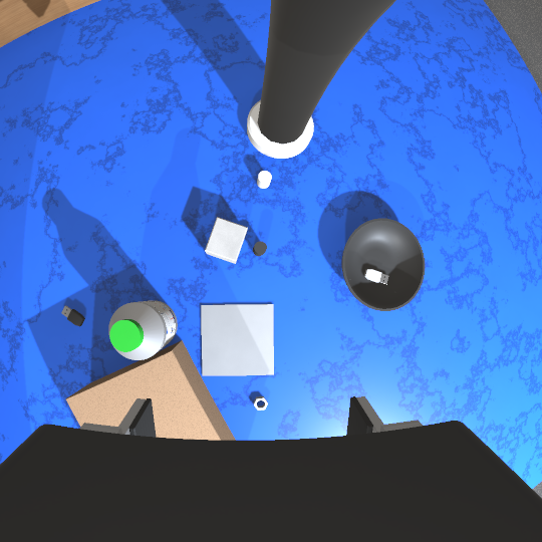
The gripper's remaining advance to be level with the tile at (x=237, y=339) is 11.6 inches.
The displacement from the fingertips to the bowl at (x=384, y=257) in the end-effector frame is 7.1 inches right, 1.9 inches up and 12.6 inches forward.
Along where the gripper points, the separation between its tips and the spot at pixel (x=306, y=173) is 13.3 inches.
